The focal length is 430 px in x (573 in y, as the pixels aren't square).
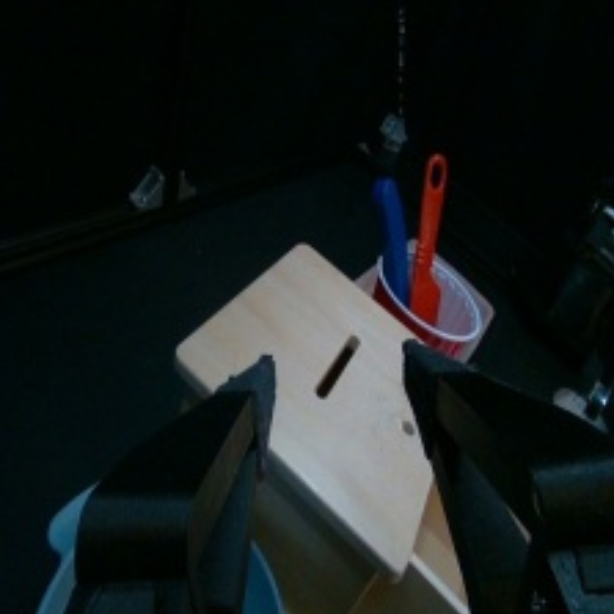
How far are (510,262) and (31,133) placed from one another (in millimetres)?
767

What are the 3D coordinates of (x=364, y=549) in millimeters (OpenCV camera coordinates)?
(29, 92, 216)

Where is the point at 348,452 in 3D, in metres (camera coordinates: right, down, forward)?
(0.023, 0.062, 0.243)

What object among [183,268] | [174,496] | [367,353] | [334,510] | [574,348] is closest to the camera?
[174,496]

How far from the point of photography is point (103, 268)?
17.55 inches

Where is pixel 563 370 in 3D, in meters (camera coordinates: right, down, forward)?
(0.399, 0.074, 0.650)

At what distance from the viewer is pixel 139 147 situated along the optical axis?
48.8 centimetres

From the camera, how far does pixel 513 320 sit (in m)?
0.691

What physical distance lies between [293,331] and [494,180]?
777 mm

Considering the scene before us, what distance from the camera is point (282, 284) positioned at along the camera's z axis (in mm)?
308

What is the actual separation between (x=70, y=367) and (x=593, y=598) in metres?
0.389

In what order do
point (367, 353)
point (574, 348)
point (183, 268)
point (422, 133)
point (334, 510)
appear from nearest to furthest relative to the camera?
1. point (334, 510)
2. point (367, 353)
3. point (183, 268)
4. point (574, 348)
5. point (422, 133)

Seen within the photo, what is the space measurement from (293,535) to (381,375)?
0.095 m

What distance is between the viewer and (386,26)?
2.624 feet

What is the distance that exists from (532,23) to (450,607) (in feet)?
2.811

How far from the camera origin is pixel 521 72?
826 mm

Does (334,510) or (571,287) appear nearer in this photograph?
(334,510)

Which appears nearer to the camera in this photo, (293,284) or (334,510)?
(334,510)

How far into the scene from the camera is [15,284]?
39.7 centimetres

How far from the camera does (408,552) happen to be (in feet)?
0.715

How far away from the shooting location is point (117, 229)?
1.569ft

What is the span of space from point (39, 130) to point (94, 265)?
0.343 ft

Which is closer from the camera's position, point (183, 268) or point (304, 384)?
point (304, 384)
